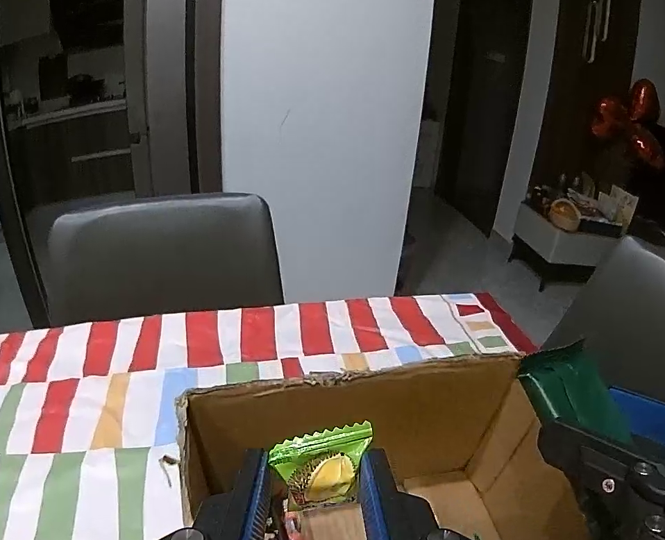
For my depth test, please say which of the surface at [534, 330] and the surface at [483, 155] is the farther object.
(A) the surface at [534, 330] (B) the surface at [483, 155]
Answer: B
Along the viewing direction, how far away is the surface at [551, 292]?
(A) 4.1 m (B) 13.5 m (C) 7.4 m (D) 2.2 m
Answer: D
How far into the scene is the surface at [76, 71], counting from the camera?
(A) 1.4 m (B) 5.1 m (C) 0.7 m (D) 2.7 m
Answer: D
